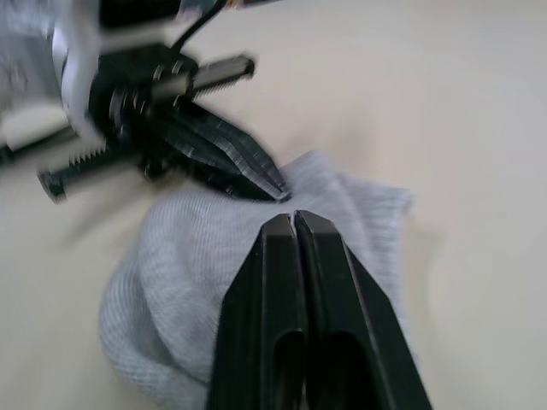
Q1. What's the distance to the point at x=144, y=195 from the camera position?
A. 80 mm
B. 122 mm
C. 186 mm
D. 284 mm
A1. C

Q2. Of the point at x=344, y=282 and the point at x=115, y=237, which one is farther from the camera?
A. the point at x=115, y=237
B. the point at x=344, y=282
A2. A

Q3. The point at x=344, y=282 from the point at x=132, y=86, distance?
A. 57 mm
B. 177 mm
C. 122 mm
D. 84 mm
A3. C

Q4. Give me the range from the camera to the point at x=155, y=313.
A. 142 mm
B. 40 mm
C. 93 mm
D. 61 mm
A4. C

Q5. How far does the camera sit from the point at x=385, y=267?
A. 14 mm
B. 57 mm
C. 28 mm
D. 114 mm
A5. D

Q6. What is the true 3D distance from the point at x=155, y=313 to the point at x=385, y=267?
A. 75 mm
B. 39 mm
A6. A

